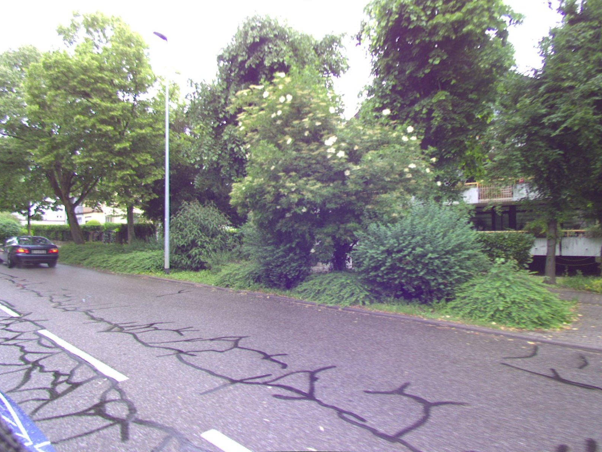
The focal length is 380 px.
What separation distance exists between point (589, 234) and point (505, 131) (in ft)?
39.1

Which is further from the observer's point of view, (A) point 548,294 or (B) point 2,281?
(B) point 2,281

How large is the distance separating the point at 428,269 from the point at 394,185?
7.06 feet

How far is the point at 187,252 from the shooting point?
1477 centimetres

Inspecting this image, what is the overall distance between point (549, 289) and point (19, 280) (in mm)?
14769

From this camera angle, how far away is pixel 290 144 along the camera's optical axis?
8461 mm

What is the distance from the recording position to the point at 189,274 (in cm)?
1414

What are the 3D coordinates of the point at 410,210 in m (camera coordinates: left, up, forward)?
(-2.40, 0.32, 8.17)

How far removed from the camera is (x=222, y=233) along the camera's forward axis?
15407mm

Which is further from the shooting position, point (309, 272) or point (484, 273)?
point (309, 272)

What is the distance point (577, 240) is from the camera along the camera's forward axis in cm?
1751

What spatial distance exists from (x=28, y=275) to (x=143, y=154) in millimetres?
6022

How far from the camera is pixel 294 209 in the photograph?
864cm

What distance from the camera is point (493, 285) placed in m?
6.97

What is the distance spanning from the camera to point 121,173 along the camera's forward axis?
15051 millimetres

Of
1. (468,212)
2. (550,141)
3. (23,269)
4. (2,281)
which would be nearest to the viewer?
(468,212)

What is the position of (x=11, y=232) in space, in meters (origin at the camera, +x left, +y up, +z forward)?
(25.65, -0.52, 33.87)

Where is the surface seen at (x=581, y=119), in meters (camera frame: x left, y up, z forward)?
(-6.28, 2.32, 8.26)

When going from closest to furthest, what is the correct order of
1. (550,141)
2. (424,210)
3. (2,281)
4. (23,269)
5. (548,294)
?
(548,294), (424,210), (550,141), (2,281), (23,269)

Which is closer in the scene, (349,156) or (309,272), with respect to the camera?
(349,156)

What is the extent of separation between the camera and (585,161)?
9508 millimetres

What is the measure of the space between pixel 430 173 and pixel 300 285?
4118 millimetres

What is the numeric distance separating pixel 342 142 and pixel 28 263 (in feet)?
45.2
